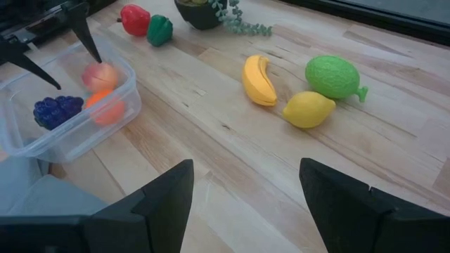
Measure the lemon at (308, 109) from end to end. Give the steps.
Actual span ~ 4.4 cm
Edge pixels: (297, 126), (319, 93)
Span in the image = sqrt((319 - 297)**2 + (126 - 93)**2) = 40 px
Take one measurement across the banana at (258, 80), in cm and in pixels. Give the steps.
Actual span ~ 3.5 cm
Edge pixels: (243, 84), (268, 79)
Span in the image = sqrt((268 - 243)**2 + (84 - 79)**2) = 25 px
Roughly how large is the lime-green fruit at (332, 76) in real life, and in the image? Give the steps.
Actual span ~ 6.4 cm
Edge pixels: (305, 73), (359, 80)
Span in the image = sqrt((359 - 305)**2 + (80 - 73)**2) = 54 px
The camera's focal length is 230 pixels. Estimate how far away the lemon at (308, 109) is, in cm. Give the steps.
Distance = focal length * actual span / span in the image = 230 * 4.4 / 40 = 25.3 cm
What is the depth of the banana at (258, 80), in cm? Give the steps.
Distance = focal length * actual span / span in the image = 230 * 3.5 / 25 = 32.2 cm
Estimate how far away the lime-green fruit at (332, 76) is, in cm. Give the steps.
Distance = focal length * actual span / span in the image = 230 * 6.4 / 54 = 27.3 cm
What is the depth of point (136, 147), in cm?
31.1
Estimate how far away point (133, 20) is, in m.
0.443
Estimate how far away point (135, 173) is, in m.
0.287
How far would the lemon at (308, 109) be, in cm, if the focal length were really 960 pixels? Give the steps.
Distance = focal length * actual span / span in the image = 960 * 4.4 / 40 = 105.6 cm
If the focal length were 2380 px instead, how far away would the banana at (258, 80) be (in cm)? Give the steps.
Distance = focal length * actual span / span in the image = 2380 * 3.5 / 25 = 333.2 cm
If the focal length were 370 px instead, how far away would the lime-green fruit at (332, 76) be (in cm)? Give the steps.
Distance = focal length * actual span / span in the image = 370 * 6.4 / 54 = 43.9 cm
